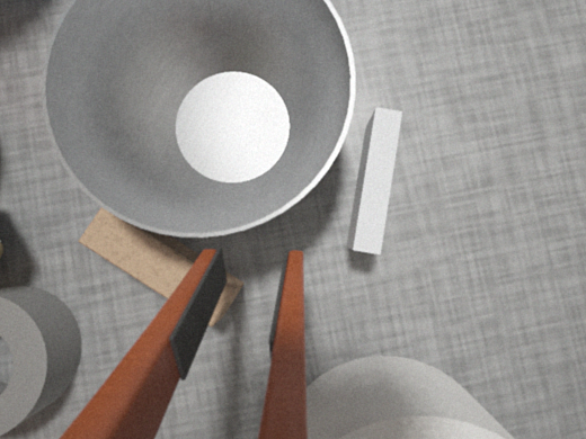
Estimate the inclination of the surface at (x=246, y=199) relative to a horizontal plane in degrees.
45°

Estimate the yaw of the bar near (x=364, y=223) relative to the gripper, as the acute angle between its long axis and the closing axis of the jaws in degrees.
81°

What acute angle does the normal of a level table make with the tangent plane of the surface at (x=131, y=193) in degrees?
22°

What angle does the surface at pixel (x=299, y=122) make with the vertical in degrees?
51°

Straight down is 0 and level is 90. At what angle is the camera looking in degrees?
4°

